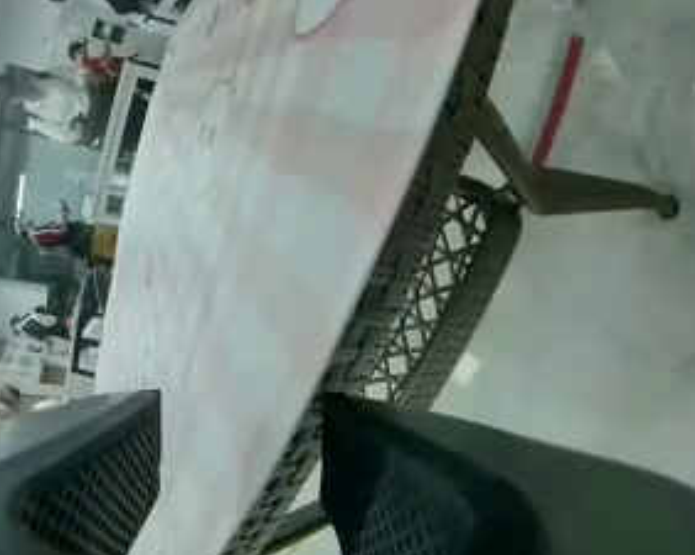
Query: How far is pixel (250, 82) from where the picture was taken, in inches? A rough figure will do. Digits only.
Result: 6
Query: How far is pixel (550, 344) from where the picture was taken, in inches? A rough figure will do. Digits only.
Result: 27
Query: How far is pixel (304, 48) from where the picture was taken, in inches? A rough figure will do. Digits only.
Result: 4
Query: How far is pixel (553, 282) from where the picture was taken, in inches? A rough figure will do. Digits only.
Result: 27
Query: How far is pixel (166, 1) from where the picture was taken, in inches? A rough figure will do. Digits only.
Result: 58
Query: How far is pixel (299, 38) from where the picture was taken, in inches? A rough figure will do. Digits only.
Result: 4
